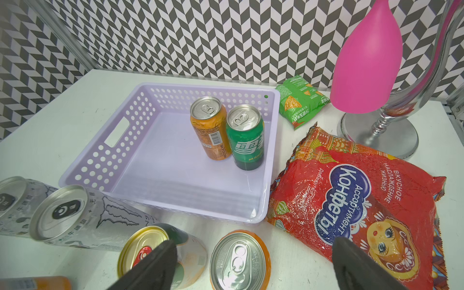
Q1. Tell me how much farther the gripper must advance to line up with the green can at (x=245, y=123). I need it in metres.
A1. 0.184 metres

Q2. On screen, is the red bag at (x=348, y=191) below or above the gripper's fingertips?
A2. above

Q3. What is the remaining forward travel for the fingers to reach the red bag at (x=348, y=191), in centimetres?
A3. 14.1 centimetres

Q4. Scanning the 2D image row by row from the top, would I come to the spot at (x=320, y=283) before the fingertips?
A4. no

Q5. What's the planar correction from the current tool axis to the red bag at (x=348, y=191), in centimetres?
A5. 16.0 centimetres right and 7.8 centimetres down

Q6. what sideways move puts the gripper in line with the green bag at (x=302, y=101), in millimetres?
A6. 136 millimetres right

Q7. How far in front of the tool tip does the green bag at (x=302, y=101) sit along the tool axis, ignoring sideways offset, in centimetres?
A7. 34.6 centimetres

